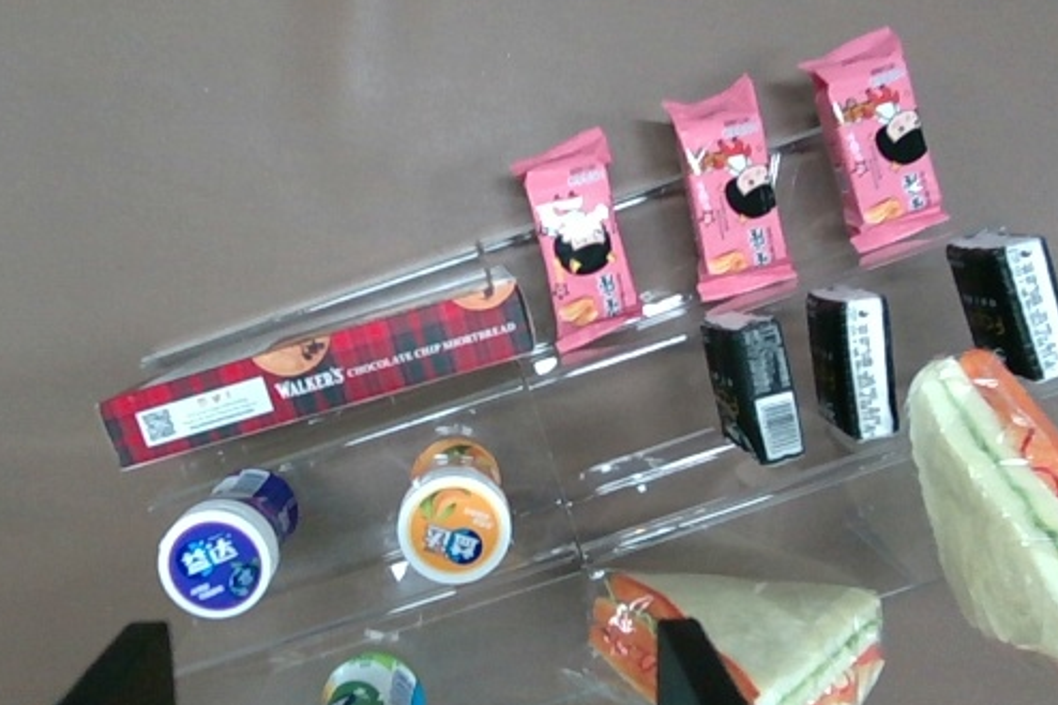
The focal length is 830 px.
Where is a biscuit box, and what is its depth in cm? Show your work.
Location: (326, 384)
Endpoints: (112, 443), (528, 308)
Apparent size = √((528 − 112)² + (443 − 308)²) = 437 px
Physical size ≈ 23.6 cm
Distance = focal length × physical size ÷ apparent size = 830 × 23.6 ÷ 437 = 44.8 cm
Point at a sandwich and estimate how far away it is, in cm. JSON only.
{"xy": [1026, 513], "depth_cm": 35.2}
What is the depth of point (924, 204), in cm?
48.5
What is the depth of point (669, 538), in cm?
56.9
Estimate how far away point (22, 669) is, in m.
0.576
